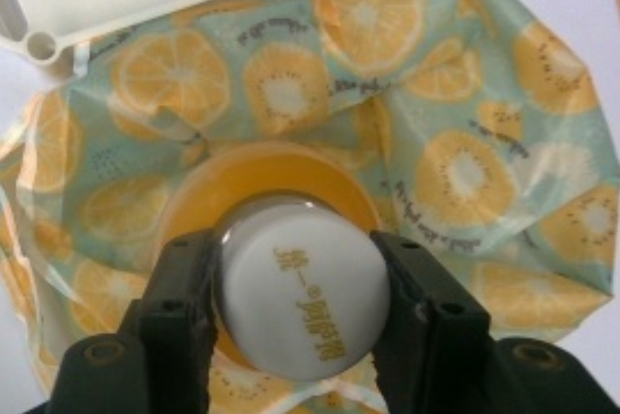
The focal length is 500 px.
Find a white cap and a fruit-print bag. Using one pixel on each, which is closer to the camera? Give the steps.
White cap: at (304, 284), depth ~ 9.0 cm
Fruit-print bag: at (400, 72), depth ~ 23.1 cm
Comparison: 9.0 < 23.1
Closer to the camera: white cap
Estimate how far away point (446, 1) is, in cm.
22.0
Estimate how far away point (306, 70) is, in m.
0.222
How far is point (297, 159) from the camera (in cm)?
13.7
